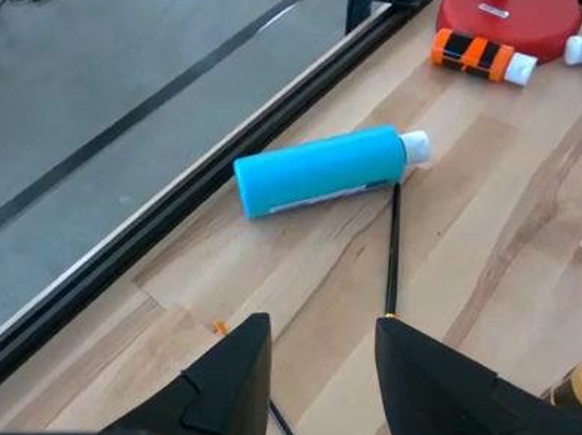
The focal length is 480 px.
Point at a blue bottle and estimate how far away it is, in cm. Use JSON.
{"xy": [291, 178], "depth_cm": 38.0}
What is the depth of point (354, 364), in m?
0.335
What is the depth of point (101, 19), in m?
2.134
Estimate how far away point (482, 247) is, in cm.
38.0
